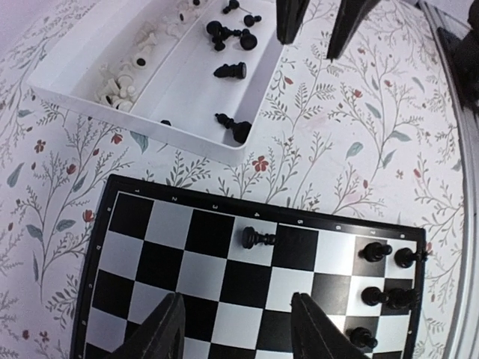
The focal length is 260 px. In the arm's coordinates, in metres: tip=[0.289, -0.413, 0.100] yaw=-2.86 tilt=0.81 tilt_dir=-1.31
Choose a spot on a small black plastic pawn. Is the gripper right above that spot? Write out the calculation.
Small black plastic pawn: pixel (240, 129)
Where the gripper would land: (236, 289)
Offset right in the image ~ 0.004 m
Offset up in the image ~ 0.127 m
Image right, in the arm's axes = (cos(yaw), sin(yaw)) = (cos(-2.86), sin(-2.86)) = (-0.961, -0.278)
Image up, in the arm's axes = (-sin(yaw), cos(yaw)) = (0.278, -0.961)
Move = offset right * image right + offset up * image up = 0.004 * (-0.961, -0.278) + 0.127 * (0.278, -0.961) = (0.031, -0.123) m
Target = tip + move = (0.289, -0.413) + (0.031, -0.123) = (0.320, -0.536) m
Length of the move = sqrt(0.031**2 + (-0.123)**2) = 0.127 m
Lined up (within 0.02 m)? 0.127 >= 0.02, so no
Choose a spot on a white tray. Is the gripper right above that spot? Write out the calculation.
White tray: pixel (182, 93)
Where the gripper would land: (236, 289)
Offset right in the image ~ -0.053 m
Offset up in the image ~ 0.178 m
Image right, in the arm's axes = (cos(yaw), sin(yaw)) = (cos(-2.86), sin(-2.86)) = (-0.961, -0.278)
Image up, in the arm's axes = (-sin(yaw), cos(yaw)) = (0.278, -0.961)
Move = offset right * image right + offset up * image up = -0.053 * (-0.961, -0.278) + 0.178 * (0.278, -0.961) = (0.100, -0.156) m
Target = tip + move = (0.289, -0.413) + (0.100, -0.156) = (0.389, -0.569) m
Length of the move = sqrt(0.100**2 + (-0.156)**2) = 0.185 m
Lined up (within 0.02 m)? 0.185 >= 0.02, so no
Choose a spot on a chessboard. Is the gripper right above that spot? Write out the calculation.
Chessboard: pixel (163, 239)
Where the gripper would land: (236, 289)
Offset right in the image ~ -0.052 m
Offset up in the image ~ 0.035 m
Image right, in the arm's axes = (cos(yaw), sin(yaw)) = (cos(-2.86), sin(-2.86)) = (-0.961, -0.278)
Image up, in the arm's axes = (-sin(yaw), cos(yaw)) = (0.278, -0.961)
Move = offset right * image right + offset up * image up = -0.052 * (-0.961, -0.278) + 0.035 * (0.278, -0.961) = (0.060, -0.019) m
Target = tip + move = (0.289, -0.413) + (0.060, -0.019) = (0.349, -0.432) m
Length of the move = sqrt(0.060**2 + (-0.019)**2) = 0.063 m
Lined up (within 0.02 m)? 0.063 >= 0.02, so no
